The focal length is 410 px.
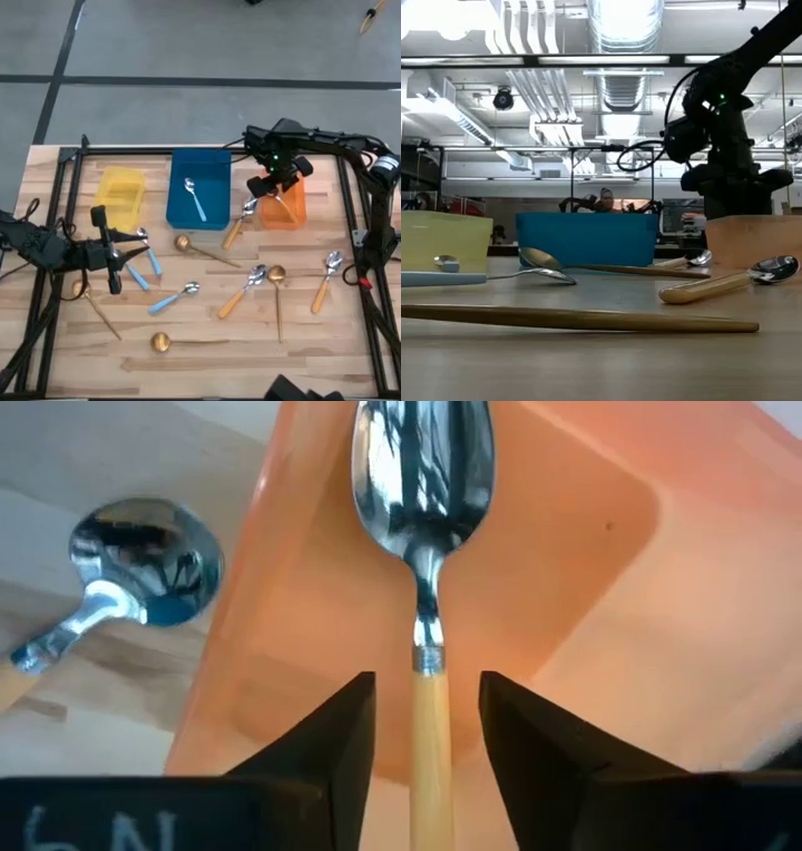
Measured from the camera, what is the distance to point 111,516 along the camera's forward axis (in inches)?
4.66

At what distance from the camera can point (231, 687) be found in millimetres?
169

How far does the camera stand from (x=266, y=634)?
0.156 m

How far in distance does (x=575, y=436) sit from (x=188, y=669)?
163 millimetres

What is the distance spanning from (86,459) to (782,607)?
0.256m

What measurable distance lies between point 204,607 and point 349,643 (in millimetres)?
53

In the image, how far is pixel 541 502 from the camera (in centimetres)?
13.5

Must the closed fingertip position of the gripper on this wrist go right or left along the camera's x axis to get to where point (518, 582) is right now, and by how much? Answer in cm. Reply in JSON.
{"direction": "right", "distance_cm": 3.3}

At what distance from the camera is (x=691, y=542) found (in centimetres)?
14.7

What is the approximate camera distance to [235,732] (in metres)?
0.182

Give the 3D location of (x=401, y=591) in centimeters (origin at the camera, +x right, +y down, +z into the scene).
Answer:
(0.1, -1.1, 14.9)

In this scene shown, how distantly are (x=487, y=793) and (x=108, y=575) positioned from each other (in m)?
0.193

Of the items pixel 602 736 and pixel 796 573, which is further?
pixel 796 573

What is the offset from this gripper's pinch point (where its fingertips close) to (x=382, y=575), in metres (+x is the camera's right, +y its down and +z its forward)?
(-0.016, -0.035, 0.036)

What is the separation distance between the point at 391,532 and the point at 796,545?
0.153 metres

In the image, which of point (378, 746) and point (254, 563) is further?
point (378, 746)

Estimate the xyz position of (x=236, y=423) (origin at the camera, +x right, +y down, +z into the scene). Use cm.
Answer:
(-4.7, -5.7, 11.8)

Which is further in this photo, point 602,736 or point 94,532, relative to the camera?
point 94,532

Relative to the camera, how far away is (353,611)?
0.501 feet

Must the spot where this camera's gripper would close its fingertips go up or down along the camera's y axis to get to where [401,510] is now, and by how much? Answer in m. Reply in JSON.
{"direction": "up", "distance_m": 0.049}

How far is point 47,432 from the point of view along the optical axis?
11.7cm

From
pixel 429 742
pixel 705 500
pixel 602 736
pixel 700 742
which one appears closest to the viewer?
pixel 602 736

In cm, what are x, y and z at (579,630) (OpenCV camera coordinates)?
(7.3, 0.4, 16.4)

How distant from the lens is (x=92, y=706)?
0.561ft

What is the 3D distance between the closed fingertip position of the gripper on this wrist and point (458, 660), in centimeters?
6.0

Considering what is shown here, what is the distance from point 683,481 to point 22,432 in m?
0.205

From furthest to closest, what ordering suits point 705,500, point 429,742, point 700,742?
point 700,742 > point 705,500 > point 429,742
